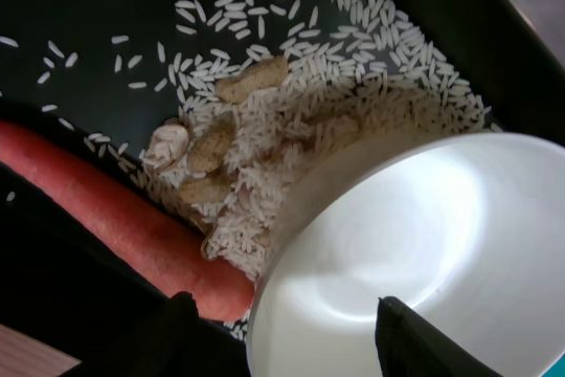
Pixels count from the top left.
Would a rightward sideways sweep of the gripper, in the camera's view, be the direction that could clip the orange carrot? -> no
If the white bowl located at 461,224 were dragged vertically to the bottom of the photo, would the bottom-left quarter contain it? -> no
